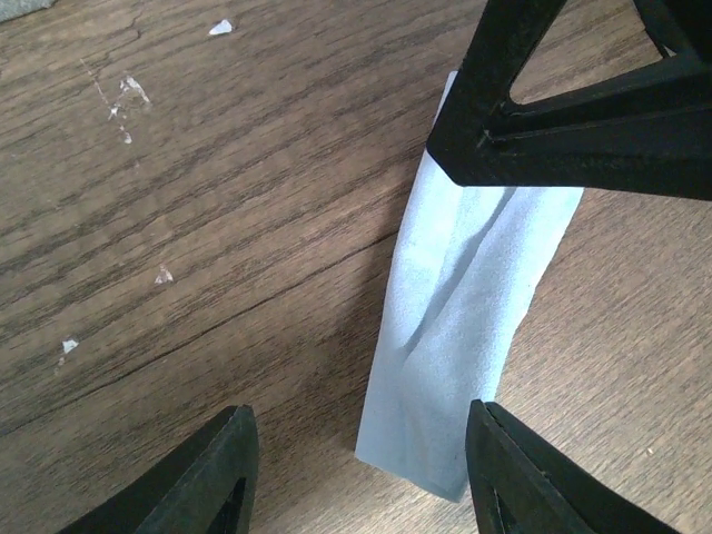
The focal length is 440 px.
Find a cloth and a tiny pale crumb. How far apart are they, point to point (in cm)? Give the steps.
Cloth: at (475, 247), depth ≈ 15.0 cm
Tiny pale crumb: at (224, 27), depth ≈ 15.2 cm
Gap in the image plane ≈ 11.7 cm
Depth gap = 15.2 - 15.0 = 0.2 cm
Total distance = √(gap in the image plane² + depth gap²) = √(11.7² + 0.2²) = 11.7 cm
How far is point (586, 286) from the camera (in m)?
0.159
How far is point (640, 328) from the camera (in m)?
0.160
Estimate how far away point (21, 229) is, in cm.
13.3
